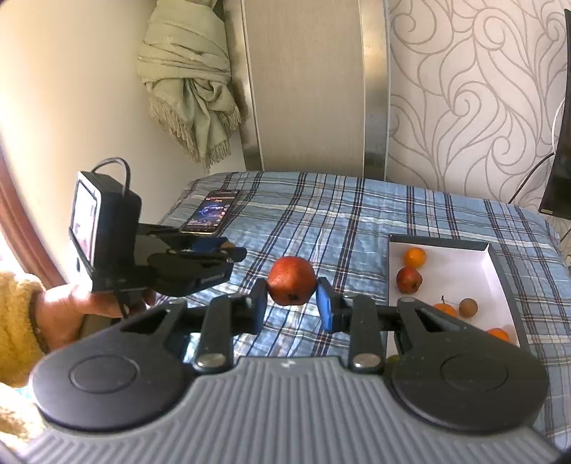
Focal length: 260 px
The estimated depth of the point at (251, 21) from the camera is 0.528 m.
A string stretched from the point at (403, 140) to the point at (412, 286) would measure 0.445 m.
The point at (403, 140) appears at a camera distance of 0.621 m.
The camera depth at the point at (95, 124) is 0.455 m.
The distance between the lens and the point at (153, 367) is 0.048 m.
The point at (412, 286) is at a depth of 0.313 m.
